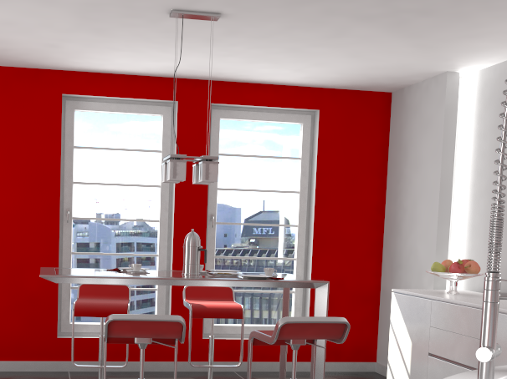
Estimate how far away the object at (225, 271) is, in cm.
498.1
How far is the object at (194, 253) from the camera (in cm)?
465.1
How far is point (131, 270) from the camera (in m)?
4.865
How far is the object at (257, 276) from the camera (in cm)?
448.1
